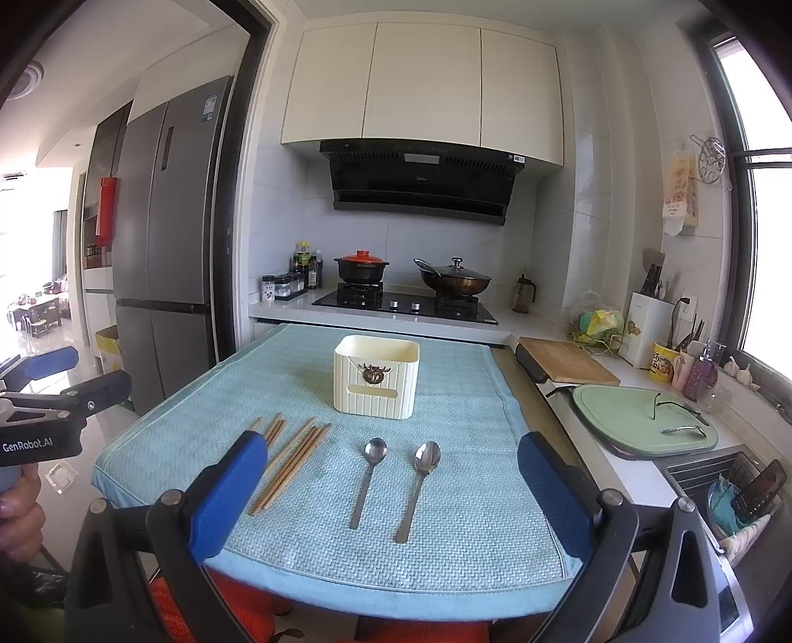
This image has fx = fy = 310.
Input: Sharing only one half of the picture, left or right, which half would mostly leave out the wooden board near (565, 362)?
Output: left
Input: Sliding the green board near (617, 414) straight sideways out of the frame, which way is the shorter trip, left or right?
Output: right
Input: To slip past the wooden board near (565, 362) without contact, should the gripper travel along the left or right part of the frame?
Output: left
